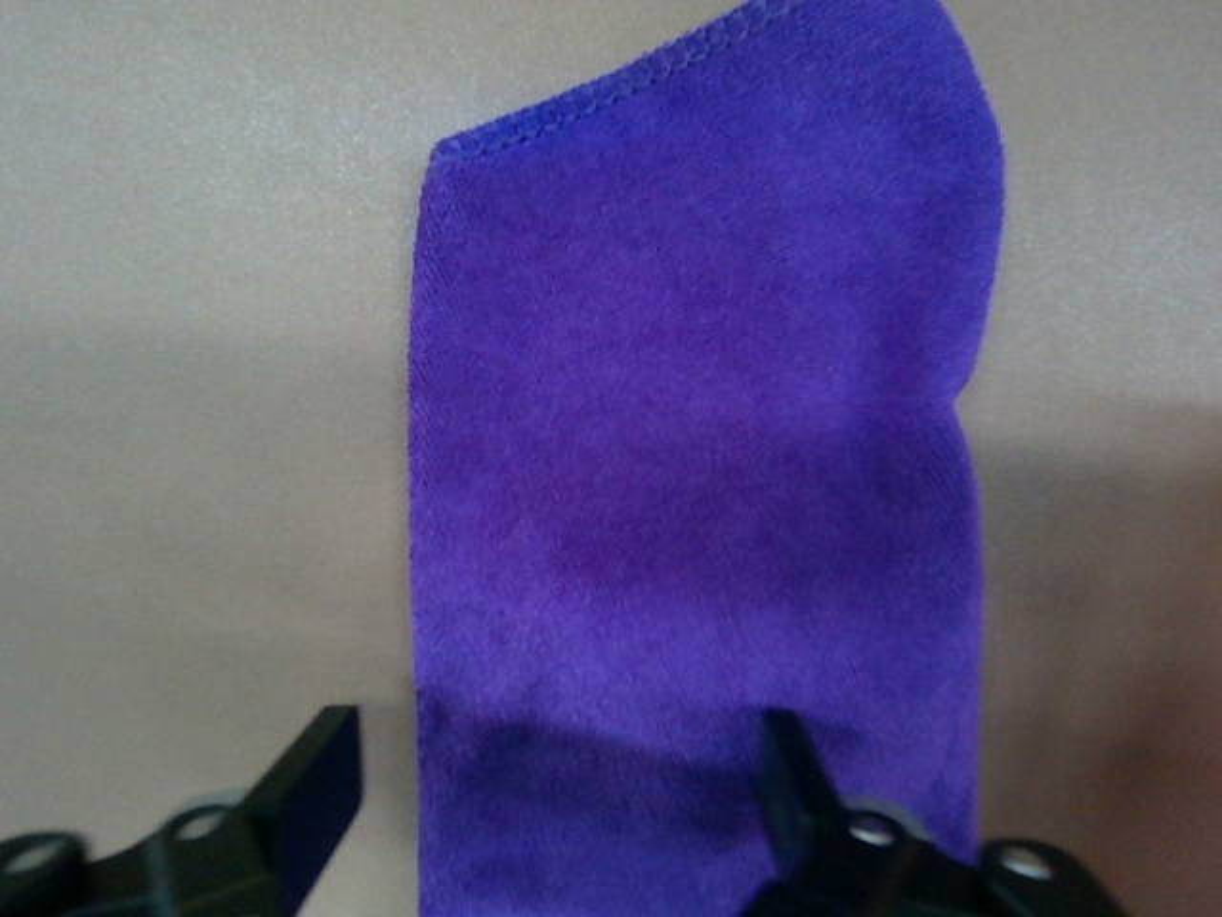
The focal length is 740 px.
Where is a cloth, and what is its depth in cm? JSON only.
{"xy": [707, 514], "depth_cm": 14.9}
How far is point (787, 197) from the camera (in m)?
0.146
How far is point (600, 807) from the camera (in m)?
0.156
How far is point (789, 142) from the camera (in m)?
0.145
